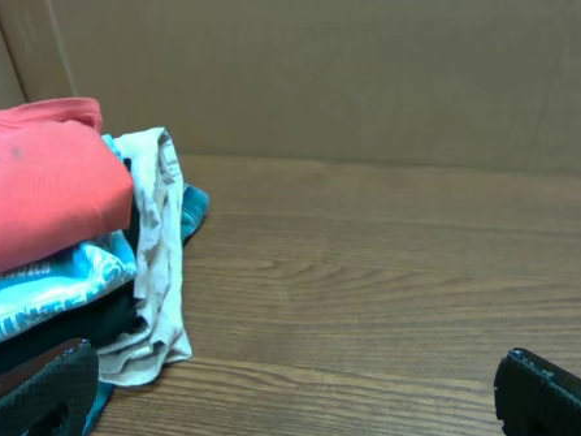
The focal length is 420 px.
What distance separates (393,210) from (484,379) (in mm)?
236

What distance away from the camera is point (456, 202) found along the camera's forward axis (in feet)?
1.666

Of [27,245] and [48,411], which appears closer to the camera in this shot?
[48,411]

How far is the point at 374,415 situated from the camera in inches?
10.48

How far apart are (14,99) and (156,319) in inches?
21.55

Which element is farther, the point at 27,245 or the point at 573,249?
the point at 573,249

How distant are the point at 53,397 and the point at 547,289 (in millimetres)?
396

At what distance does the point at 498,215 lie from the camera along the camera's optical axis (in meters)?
0.478

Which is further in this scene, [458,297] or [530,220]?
[530,220]

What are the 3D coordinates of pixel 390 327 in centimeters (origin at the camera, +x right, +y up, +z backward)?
(7.9, -8.6, -33.2)

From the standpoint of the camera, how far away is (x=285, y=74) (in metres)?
0.571

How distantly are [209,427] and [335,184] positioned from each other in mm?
358

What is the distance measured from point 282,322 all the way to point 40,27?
1.825 feet

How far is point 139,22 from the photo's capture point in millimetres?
568

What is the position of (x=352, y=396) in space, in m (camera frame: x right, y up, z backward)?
(0.042, -0.118, -0.279)

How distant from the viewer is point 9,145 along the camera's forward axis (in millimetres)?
247

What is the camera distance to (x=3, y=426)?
0.068 metres

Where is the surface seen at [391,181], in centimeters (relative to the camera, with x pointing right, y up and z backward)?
(13.5, 4.8, -55.7)

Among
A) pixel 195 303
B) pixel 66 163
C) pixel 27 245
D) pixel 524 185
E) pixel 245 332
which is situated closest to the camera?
pixel 27 245

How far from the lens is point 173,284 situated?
0.345m

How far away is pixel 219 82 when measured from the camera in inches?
23.33

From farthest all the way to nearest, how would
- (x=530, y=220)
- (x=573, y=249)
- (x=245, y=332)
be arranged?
(x=530, y=220) > (x=573, y=249) > (x=245, y=332)

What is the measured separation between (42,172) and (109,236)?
0.197 ft
